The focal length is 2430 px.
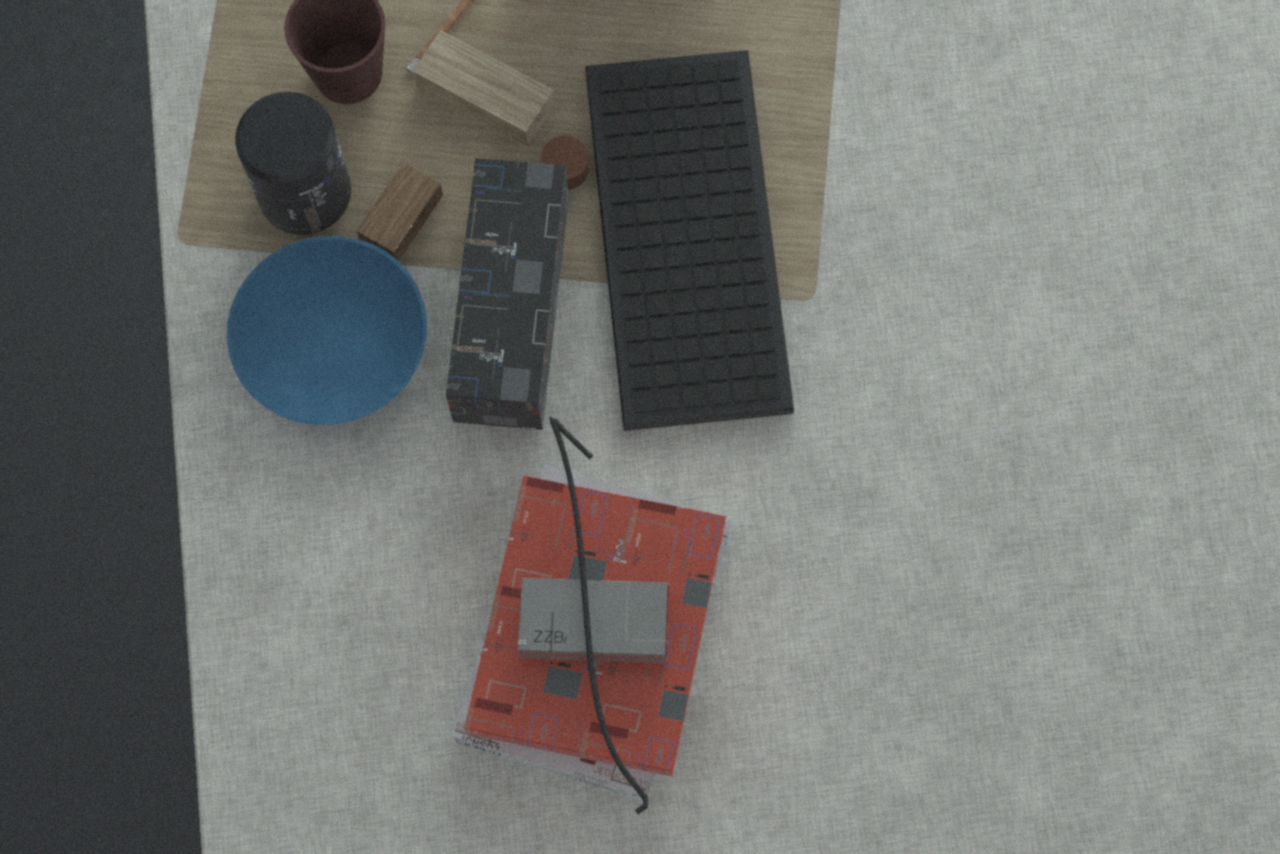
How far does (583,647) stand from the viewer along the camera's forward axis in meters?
1.720

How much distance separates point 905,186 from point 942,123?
0.203 ft

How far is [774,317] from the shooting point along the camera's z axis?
1.855 metres

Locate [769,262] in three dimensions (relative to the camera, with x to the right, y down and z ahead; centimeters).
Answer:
(9.9, -12.6, 186.8)

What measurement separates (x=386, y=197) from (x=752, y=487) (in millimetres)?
361

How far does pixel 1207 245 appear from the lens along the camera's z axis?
6.184 feet

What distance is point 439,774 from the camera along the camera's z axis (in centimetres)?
176.8

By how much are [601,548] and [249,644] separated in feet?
0.892

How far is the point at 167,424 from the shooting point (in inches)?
106.02

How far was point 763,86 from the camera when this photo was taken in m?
1.928

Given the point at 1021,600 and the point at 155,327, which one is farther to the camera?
the point at 155,327

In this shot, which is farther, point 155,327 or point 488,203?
point 155,327

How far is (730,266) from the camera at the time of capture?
186.4 cm

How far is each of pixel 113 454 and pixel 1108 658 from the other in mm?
1294

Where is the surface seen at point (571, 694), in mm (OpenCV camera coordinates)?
(-49, 191, 1738)

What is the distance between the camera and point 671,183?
6.186 ft

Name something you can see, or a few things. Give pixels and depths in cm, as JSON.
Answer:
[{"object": "box", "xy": [613, 620], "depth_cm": 172.5}, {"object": "cup", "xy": [338, 45], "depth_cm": 193.8}]
